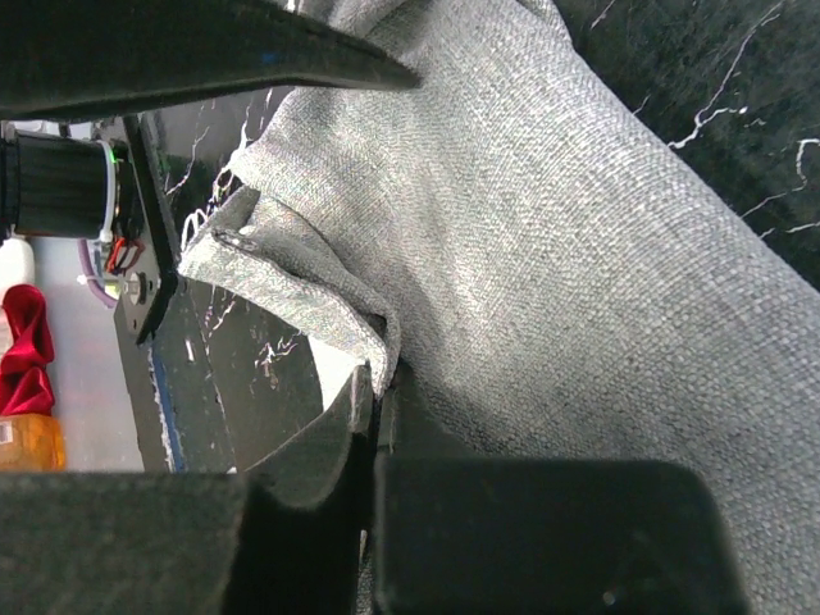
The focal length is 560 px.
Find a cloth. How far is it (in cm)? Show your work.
Pixel: (21, 390)
Edges: (14, 414), (41, 294)
Apparent size = √((41 − 14)² + (414 − 294)²) = 123 px
Physical size ≈ 13.4 cm
Distance from the camera = focal length × physical size / apparent size = 560 × 13.4 / 123 = 61.0 cm
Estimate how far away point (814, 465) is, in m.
0.078
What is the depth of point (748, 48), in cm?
9.2
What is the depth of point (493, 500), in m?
0.033
